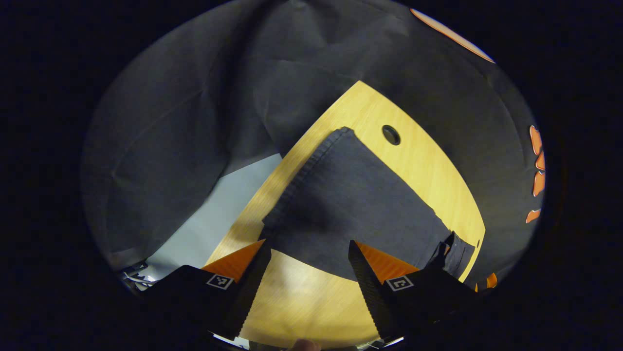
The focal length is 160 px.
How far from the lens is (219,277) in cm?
6.1

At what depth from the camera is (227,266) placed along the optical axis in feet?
0.260

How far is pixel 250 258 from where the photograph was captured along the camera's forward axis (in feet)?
0.316

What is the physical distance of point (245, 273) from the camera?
0.076 metres

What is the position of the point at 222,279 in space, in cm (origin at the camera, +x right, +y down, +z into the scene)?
(-5.0, 6.5, 5.9)

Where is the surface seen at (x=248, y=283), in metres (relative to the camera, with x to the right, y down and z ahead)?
(-0.040, 0.076, 0.071)

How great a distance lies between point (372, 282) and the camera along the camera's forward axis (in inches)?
2.72

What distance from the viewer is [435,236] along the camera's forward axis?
226 millimetres

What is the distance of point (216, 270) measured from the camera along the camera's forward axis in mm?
71

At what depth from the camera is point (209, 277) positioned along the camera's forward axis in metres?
0.057

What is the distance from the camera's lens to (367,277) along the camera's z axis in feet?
0.256

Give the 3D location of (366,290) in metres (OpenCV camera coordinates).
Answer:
(0.037, 0.085, 0.073)
